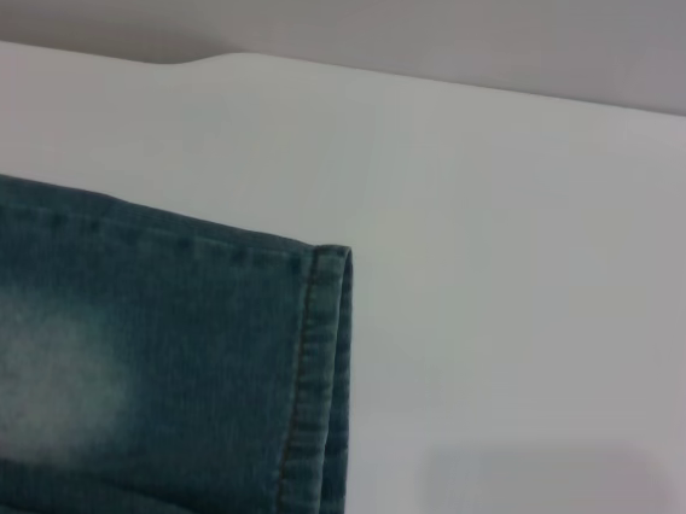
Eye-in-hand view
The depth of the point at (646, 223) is 41.2 centimetres.
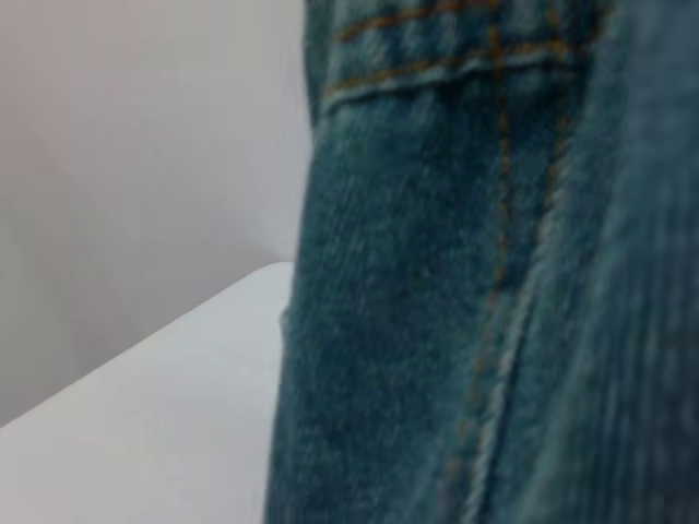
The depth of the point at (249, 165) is 69.6 centimetres.
